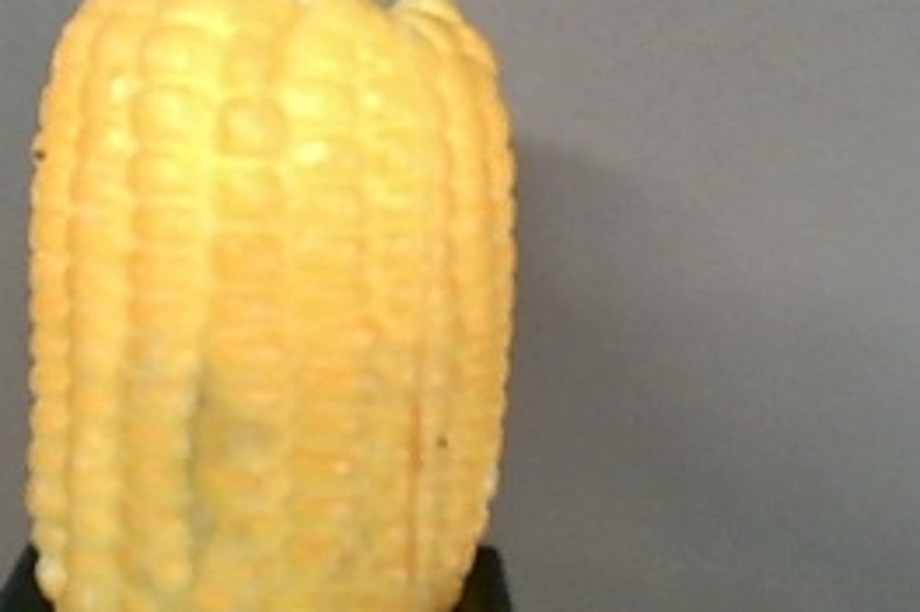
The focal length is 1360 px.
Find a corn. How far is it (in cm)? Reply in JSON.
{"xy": [274, 159], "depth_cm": 13.0}
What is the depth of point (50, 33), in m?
0.218
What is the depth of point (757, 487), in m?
0.221
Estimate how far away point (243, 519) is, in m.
0.130
